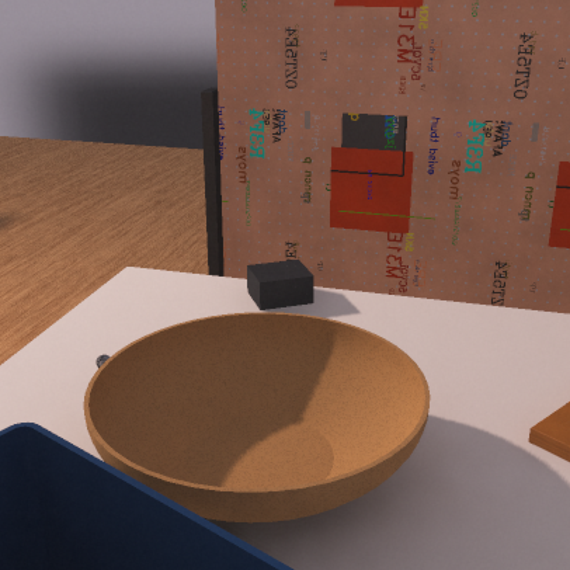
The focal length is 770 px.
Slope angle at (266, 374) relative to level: 34°
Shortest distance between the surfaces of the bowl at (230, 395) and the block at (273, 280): 4 inches
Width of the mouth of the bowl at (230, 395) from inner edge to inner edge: 7 inches
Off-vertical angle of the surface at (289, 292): 0°
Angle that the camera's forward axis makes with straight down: 67°
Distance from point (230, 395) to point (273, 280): 6 inches
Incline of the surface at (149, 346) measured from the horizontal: 80°
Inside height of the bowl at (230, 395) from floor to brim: 2 inches
